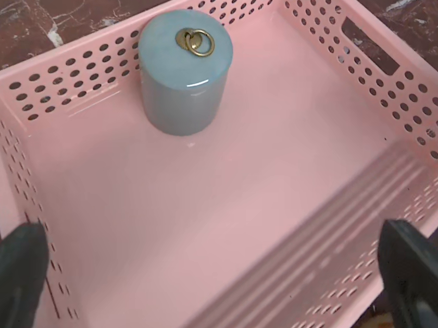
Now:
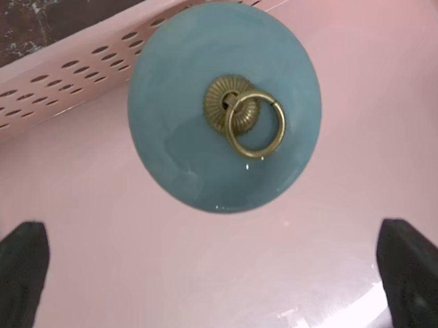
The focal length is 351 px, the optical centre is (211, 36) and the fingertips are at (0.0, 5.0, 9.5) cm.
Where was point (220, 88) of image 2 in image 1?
[182, 30]
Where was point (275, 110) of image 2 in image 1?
[209, 38]
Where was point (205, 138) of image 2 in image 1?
[177, 50]
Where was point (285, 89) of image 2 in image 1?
[212, 32]
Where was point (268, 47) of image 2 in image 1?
[203, 18]
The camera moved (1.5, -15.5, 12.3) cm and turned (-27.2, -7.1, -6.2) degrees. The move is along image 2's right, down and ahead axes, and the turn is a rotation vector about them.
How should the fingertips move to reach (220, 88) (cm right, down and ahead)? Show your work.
Match in image 1: (182, 30)
Lens distortion: small
With the camera's turn undone = (182, 30) rotated by (27.2, 7.1, 6.2) degrees = (236, -153)
Parallax in y = -153 − 88 = -241 px
Pixels from centre = -153 − 36 = -189 px
Depth = (focal length × move down − pixels from centre × move ahead) / parallax = (351 × (-15.5) − (-189) × 12.3) / (-241) = (-5440.5 − (-2324.7)) / (-241) = -3115.8 / (-241) = 12.9 cm
Right of the camera = (x − centre x) × depth / focal length = (220 − 211) × 12.9 / 351 = 0.3 cm
Down from the camera = (y − centre y) × depth / focal length = (88 − 36) × 12.9 / 351 = 1.9 cm
Offset = (right, down, depth) − fingertips = (0.3, 1.9, 12.9) − (0.0, 5.0, 9.5) = (0.3, -3.1, 3.4) cm
Would the fingertips close on that exact spot? no
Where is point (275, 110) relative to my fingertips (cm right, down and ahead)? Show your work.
Match in image 1: (209, 38)
Lens distortion: small
With the camera's turn undone = (209, 38) rotated by (27.2, 7.1, 6.2) degrees = (266, -140)
Parallax in y = -140 − 110 = -250 px
Pixels from centre = -140 − 36 = -176 px
Depth = (focal length × move down − pixels from centre × move ahead) / parallax = (351 × (-15.5) − (-176) × 12.3) / (-250) = (-5440.5 − (-2164.8)) / (-250) = -3275.7 / (-250) = 13.1 cm
Right of the camera ≈ 2.4 cm
Down from the camera ≈ 2.6 cm
Offset = (right, down, depth) − fingertips = (2.4, 2.6, 13.1) − (0.0, 5.0, 9.5) = (2.4, -2.4, 3.6) cm
Would the fingertips close on that exact spot? no
